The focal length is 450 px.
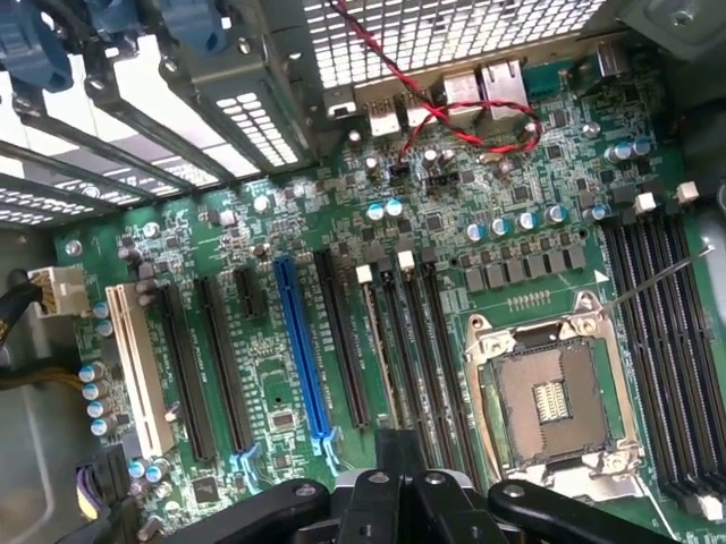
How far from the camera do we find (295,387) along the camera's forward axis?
0.228 m

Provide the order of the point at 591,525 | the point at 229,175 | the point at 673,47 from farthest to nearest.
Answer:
the point at 229,175 → the point at 673,47 → the point at 591,525

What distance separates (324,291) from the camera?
216 millimetres

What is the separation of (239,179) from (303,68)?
0.249 feet

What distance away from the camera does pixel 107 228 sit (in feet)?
0.750

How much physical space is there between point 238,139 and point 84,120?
0.168 ft

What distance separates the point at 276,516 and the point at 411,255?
5.53 inches

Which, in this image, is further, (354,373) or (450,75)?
(354,373)

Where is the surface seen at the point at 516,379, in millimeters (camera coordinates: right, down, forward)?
(78, 51, 224)

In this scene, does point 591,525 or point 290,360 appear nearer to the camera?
point 591,525

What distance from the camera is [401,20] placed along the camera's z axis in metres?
0.148

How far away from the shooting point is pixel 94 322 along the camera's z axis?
9.00 inches

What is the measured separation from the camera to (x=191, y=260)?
0.229 m

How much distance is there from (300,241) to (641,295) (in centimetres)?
17.3

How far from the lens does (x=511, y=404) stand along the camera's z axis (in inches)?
8.82

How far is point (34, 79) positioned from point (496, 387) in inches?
8.48

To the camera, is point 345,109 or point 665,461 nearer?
point 345,109

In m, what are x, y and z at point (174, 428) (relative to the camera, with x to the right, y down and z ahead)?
(-0.097, 0.078, 0.228)

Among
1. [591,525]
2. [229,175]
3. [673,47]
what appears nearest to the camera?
[591,525]

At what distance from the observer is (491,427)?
0.736 feet

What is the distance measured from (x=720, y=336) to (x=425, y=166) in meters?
0.171

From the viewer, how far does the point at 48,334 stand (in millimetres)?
219

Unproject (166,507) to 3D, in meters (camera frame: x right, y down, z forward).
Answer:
(-0.101, 0.119, 0.228)
